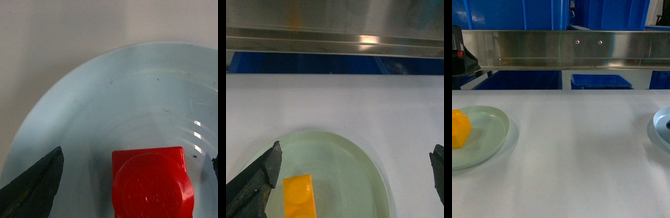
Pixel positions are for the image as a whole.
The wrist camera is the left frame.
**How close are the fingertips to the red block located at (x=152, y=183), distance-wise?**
~3.4 cm

